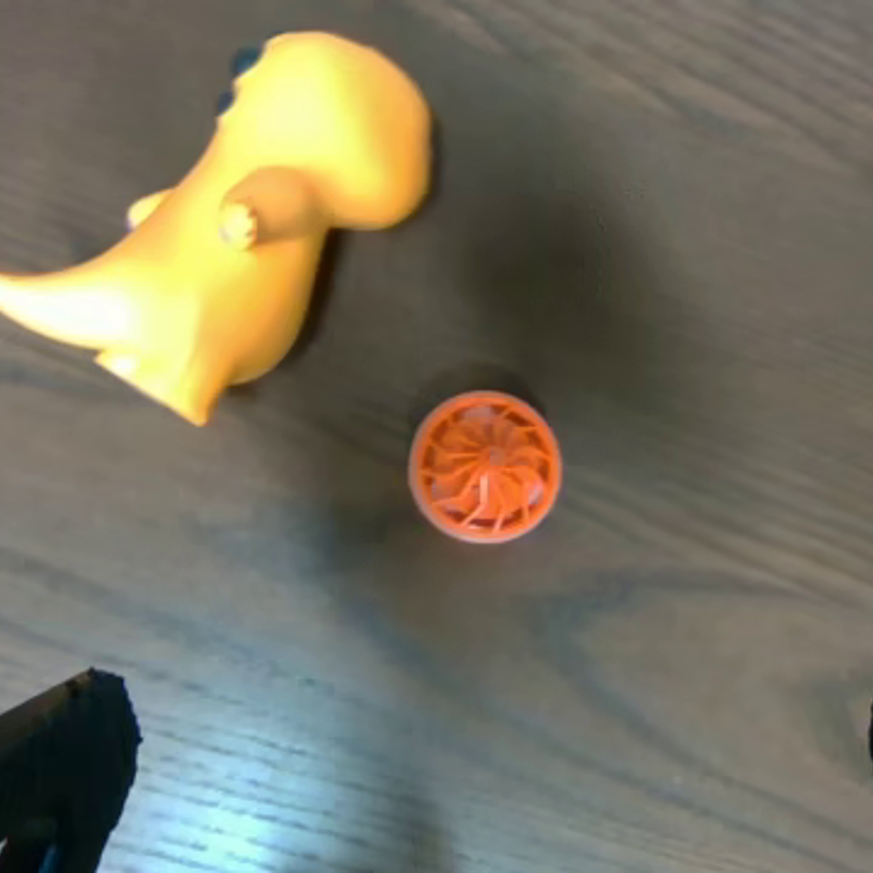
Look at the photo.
1. If this picture were projected onto a screen, which side would the yellow dinosaur toy be on for the audience in front: left or right?
Left.
2. From the camera, which is not to the left of the other, the yellow dinosaur toy or the orange disc?
The orange disc.
